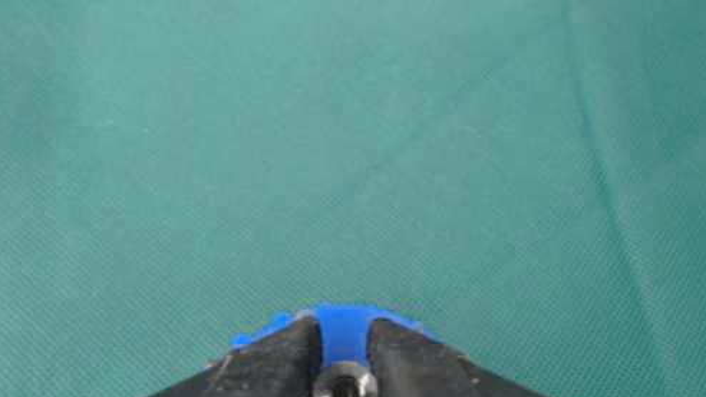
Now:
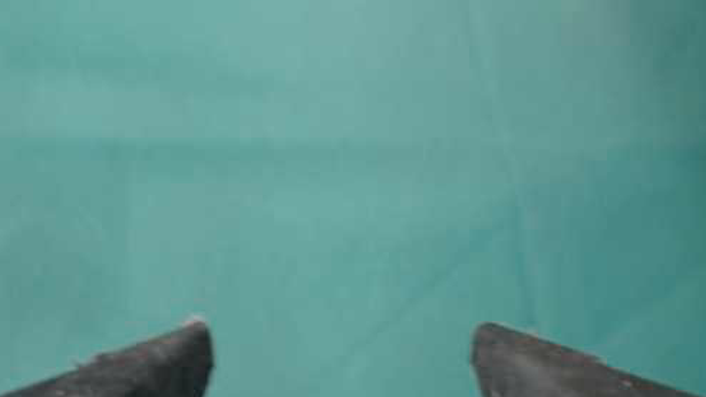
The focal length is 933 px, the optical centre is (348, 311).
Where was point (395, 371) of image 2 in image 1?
[418, 195]
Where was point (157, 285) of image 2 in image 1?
[114, 95]
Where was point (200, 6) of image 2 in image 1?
out of view
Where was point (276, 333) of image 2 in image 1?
[266, 151]
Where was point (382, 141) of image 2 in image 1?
out of view
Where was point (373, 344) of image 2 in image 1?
[390, 163]
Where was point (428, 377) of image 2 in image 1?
[460, 202]
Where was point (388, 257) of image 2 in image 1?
[405, 59]
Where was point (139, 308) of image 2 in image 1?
[92, 123]
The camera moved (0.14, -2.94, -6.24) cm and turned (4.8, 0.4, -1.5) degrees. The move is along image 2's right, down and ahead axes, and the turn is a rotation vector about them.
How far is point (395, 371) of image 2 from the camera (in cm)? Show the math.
In image 1: (418, 195)
Lens distortion: small
With the camera's turn undone = (418, 195) rotated by (-4.8, -0.4, 1.5) degrees = (413, 276)
Parallax in y = 276 - 371 = -95 px
Pixels from centre = 276 - 311 = -35 px
Depth = (focal length * move down - pixels from centre * move ahead) / parallax = (933 * (-2.94) - (-35) * (-6.24)) / (-95) = (-2743.02 - 218.4) / (-95) = -2961.42 / (-95) = 31.2 cm
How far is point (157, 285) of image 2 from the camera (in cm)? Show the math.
In image 1: (114, 95)
Lens distortion: small
With the camera's turn undone = (114, 95) rotated by (-4.8, -0.4, 1.5) degrees = (115, 170)
Parallax in y = 170 - 285 = -115 px
Pixels from centre = 170 - 311 = -141 px
Depth = (focal length * move down - pixels from centre * move ahead) / parallax = (933 * (-2.94) - (-141) * (-6.24)) / (-115) = (-2743.02 - 879.84) / (-115) = -3622.86 / (-115) = 31.5 cm
